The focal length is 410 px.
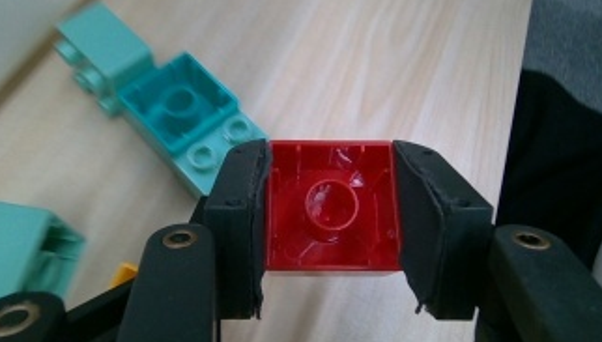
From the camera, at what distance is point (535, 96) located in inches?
11.06

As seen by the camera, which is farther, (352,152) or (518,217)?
(518,217)

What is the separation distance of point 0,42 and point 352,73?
0.142 m

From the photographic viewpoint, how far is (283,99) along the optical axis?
17.9 cm

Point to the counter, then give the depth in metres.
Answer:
(384,43), 0.201 metres

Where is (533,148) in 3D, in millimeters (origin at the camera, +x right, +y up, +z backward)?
(148, 14, -258)

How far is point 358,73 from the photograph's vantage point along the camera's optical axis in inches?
7.53

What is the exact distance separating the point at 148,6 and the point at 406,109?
5.22 inches

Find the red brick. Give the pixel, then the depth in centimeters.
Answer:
(329, 206), 9.4 centimeters

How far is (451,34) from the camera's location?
210mm

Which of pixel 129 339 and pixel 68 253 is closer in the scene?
pixel 129 339

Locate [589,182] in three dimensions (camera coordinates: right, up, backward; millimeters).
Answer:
(173, -7, -244)

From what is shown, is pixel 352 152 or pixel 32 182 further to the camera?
pixel 32 182

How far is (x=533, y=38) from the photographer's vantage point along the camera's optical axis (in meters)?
1.120

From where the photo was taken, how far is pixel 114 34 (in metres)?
0.144

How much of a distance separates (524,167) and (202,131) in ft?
0.677

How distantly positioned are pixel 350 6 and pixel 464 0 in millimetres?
67

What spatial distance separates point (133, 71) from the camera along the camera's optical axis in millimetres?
145

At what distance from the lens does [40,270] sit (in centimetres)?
12.2
